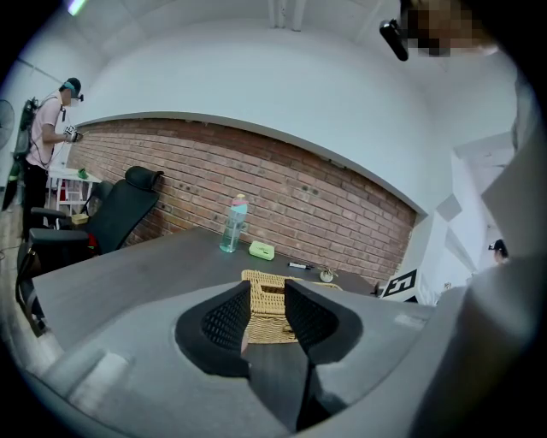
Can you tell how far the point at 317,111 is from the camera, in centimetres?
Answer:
63.0
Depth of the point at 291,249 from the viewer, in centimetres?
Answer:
83.2
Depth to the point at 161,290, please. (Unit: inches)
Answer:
8.9
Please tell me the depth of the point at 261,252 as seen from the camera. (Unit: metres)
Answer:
0.652
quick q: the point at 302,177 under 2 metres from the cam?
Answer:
yes
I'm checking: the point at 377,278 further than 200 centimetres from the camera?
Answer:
no
